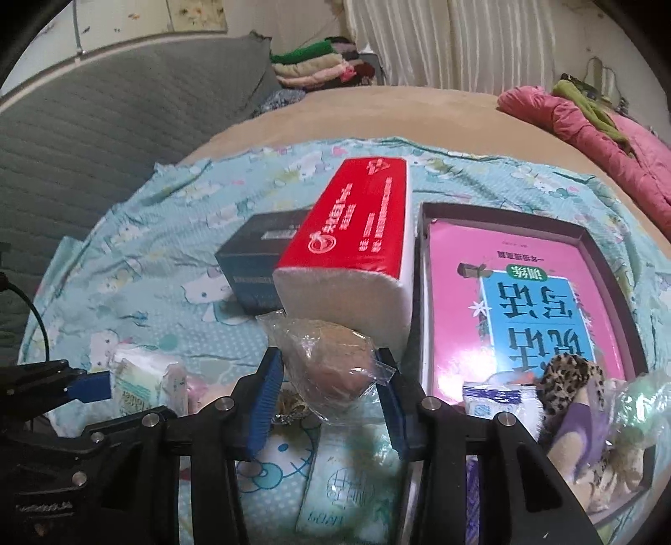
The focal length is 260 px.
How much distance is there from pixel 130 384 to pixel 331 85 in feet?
6.309

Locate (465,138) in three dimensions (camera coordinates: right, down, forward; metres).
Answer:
(0.313, -0.345, 0.469)

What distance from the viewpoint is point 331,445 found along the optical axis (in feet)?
0.413

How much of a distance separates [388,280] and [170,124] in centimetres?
99.6

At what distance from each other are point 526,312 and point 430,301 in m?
0.091

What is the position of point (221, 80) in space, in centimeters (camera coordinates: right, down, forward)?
(-52.3, -99.2, 86.2)

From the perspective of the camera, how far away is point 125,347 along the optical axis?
0.380ft

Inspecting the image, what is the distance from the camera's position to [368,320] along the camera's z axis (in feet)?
0.485

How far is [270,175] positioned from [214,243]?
0.199m

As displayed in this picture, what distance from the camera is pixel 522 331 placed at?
0.166 metres

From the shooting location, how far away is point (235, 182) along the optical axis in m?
0.457

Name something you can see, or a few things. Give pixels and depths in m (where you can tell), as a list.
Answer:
- shallow dark tray (599,260)
- pink-and-blue book (524,294): 0.187 m
- clear plastic bag (331,360)
- red pack (352,247): 0.139 m

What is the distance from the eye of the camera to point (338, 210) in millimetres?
170

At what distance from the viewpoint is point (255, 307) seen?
0.231 meters

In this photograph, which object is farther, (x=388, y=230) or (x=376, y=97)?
(x=376, y=97)

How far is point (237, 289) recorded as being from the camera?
0.222m

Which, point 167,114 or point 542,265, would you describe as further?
point 167,114

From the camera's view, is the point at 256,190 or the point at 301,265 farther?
the point at 256,190
